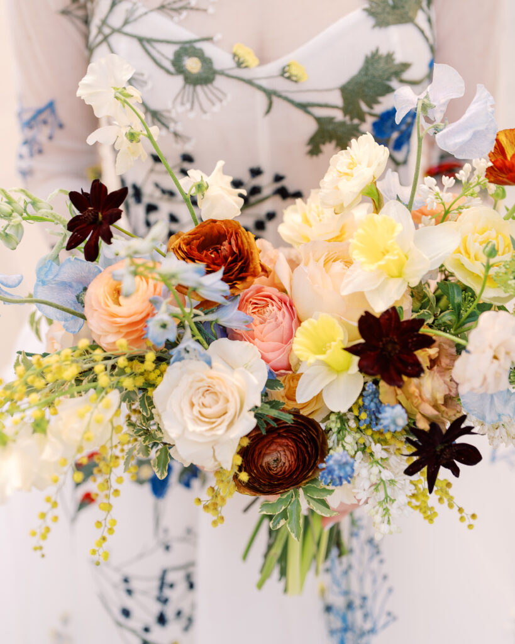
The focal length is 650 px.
What depth does the camera see the green stem located at [163, 160] at? Reply in plain English. Answer: Maybe 48 cm.
What distance is there between the green stem located at [163, 160] and the light blue sweet pea located at [64, 289]? Reply in plain English. Answer: About 12 cm, straight-line.
Estimate the distance from the camera to the point at [104, 87]. Reply in plain English. Answer: 49 cm.
